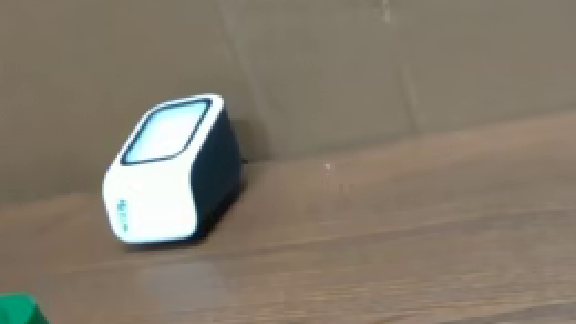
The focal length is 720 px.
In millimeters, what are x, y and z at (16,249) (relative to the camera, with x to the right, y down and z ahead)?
(-269, 87, 721)

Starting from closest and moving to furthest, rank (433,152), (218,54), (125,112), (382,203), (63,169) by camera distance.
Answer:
(382,203) → (433,152) → (218,54) → (125,112) → (63,169)

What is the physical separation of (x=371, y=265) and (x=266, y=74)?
259mm

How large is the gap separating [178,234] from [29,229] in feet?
0.82

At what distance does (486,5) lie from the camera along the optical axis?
57.7cm

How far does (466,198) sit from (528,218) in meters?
0.06

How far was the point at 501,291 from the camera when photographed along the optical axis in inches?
16.02

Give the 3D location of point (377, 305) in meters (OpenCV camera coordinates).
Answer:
(0.055, 0.087, 0.436)

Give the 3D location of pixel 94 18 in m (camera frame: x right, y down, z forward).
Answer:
(-0.191, -0.141, 0.721)

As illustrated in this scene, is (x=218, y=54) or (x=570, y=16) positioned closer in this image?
(x=570, y=16)

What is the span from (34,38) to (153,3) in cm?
15.7

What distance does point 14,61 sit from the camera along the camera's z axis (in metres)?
0.79

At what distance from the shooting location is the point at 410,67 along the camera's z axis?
623 mm

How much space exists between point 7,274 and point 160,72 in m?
0.24

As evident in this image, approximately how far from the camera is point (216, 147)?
0.62 m

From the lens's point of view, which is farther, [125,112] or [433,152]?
[125,112]

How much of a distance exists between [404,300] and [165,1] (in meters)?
0.39

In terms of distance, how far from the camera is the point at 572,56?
57.0 centimetres

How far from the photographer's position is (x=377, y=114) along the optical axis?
65.5 centimetres

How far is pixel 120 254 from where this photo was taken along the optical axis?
0.63 metres

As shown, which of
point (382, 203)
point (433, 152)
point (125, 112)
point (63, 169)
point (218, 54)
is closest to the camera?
point (382, 203)

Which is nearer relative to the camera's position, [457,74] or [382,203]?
[382,203]

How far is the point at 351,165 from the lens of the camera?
25.00 inches
